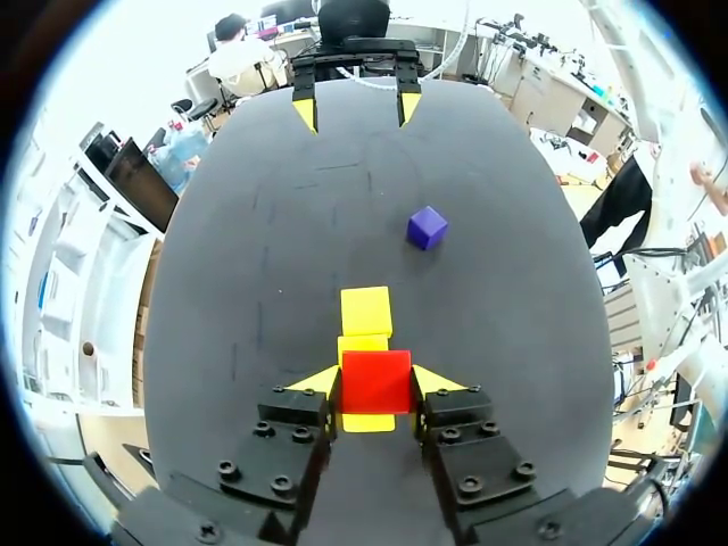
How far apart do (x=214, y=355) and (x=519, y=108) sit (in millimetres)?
2280

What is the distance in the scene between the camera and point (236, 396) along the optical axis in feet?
0.674

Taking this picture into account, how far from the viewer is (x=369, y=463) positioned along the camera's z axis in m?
0.183

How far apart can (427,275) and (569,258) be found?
0.740ft

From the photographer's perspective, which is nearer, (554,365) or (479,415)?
(479,415)

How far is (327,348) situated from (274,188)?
0.235m

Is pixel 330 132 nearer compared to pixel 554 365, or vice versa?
pixel 554 365

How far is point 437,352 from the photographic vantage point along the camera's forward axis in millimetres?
224

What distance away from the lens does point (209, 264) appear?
0.264m

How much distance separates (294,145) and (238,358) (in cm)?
33.6

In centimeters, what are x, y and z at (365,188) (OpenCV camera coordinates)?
(-1.2, -11.9, 30.0)

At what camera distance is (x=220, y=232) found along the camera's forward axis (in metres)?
0.281

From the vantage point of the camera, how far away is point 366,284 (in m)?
0.251

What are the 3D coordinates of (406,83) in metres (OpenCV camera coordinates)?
(0.032, -0.198, 0.183)

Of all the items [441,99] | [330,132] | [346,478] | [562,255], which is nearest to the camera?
[346,478]

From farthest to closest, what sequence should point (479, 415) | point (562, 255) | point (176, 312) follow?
point (562, 255)
point (176, 312)
point (479, 415)

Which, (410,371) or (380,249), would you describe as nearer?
(410,371)

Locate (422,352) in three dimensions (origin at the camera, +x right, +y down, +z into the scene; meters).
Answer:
(0.047, 0.072, 0.225)

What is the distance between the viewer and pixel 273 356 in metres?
0.223

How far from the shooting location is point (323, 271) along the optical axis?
25.8cm

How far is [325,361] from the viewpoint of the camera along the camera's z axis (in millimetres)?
223

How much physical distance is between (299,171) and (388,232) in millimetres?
170

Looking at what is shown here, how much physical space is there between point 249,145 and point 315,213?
242 millimetres
